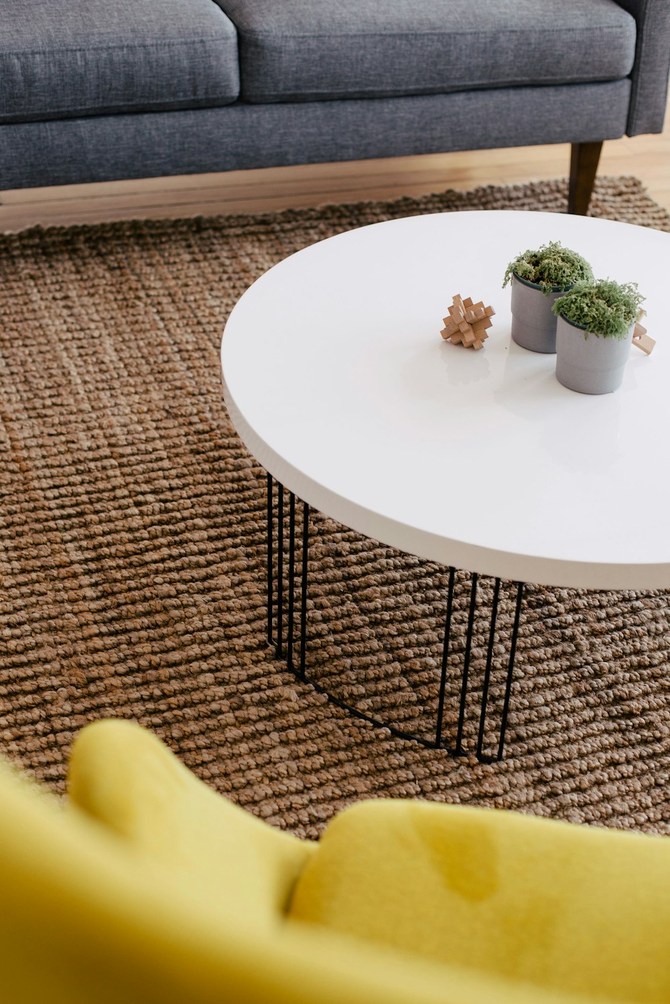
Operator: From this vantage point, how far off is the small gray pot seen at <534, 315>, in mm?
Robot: Around 1798 mm.
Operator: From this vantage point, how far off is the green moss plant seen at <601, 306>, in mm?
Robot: Around 1697 mm.
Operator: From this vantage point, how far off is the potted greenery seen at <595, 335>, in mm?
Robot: Around 1701 mm.
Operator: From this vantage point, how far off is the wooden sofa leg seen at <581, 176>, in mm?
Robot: Around 2839 mm.
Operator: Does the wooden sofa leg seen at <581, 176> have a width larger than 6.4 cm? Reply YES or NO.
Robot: NO.
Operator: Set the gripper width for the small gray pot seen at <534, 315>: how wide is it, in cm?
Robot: Around 7.9 cm.
